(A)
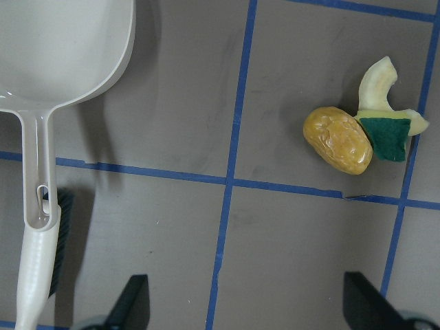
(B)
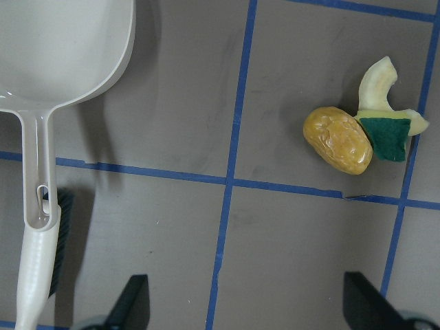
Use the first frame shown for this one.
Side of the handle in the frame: left.
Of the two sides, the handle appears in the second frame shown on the left.
